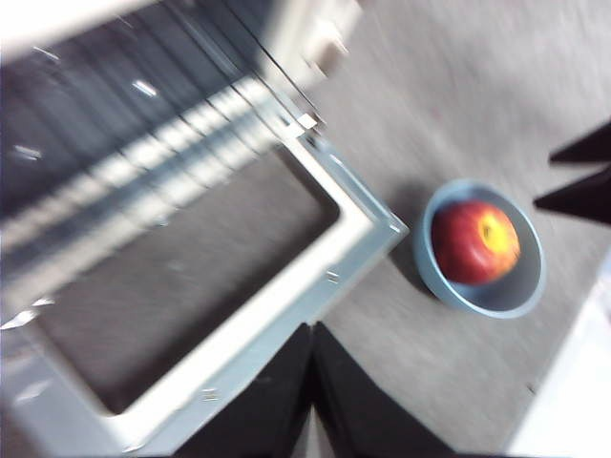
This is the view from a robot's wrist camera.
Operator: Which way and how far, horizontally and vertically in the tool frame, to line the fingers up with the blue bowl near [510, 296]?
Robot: right: 6.8 inches; down: 4.7 inches
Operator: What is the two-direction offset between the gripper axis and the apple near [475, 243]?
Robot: right: 5.4 inches; down: 2.7 inches
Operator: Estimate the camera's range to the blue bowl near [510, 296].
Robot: approximately 15.2 inches
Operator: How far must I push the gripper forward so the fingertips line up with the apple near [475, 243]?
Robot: approximately 9.3 inches
